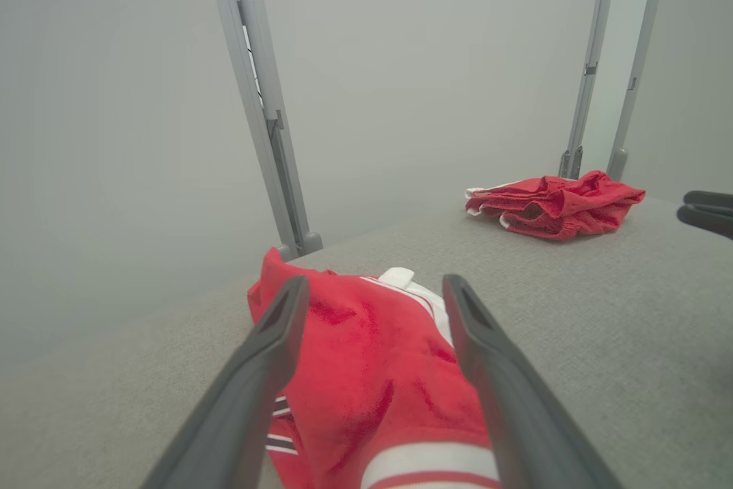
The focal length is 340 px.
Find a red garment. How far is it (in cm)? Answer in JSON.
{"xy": [552, 201], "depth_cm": 36.2}
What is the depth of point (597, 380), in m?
0.225
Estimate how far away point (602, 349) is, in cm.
24.6
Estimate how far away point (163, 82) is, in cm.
49.8
